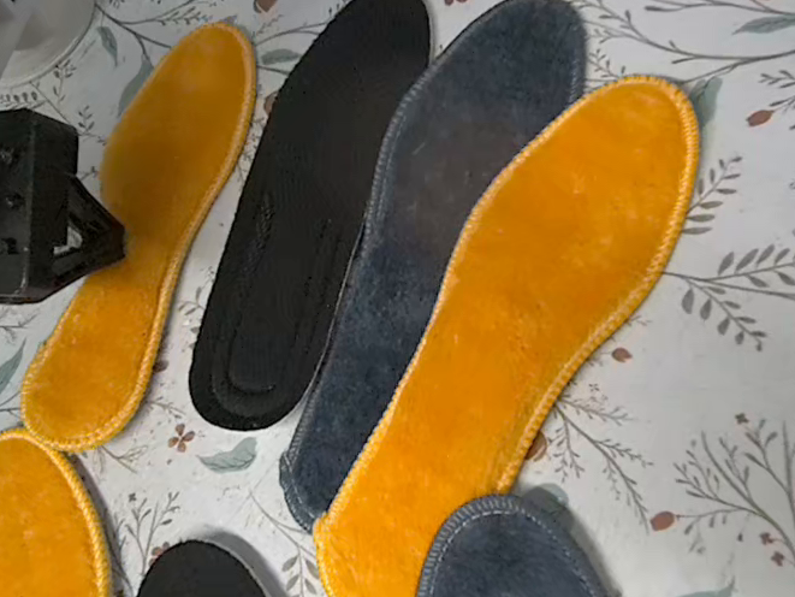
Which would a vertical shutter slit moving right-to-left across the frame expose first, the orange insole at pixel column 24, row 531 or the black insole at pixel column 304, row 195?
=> the black insole
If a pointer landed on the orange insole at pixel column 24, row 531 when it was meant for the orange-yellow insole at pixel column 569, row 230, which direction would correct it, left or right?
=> right
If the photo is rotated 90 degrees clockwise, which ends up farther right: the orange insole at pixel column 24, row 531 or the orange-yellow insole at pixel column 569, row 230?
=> the orange-yellow insole
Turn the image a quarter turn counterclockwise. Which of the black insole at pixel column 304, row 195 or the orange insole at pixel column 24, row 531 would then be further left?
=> the black insole
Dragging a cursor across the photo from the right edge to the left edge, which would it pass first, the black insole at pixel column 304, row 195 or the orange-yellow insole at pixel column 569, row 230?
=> the orange-yellow insole
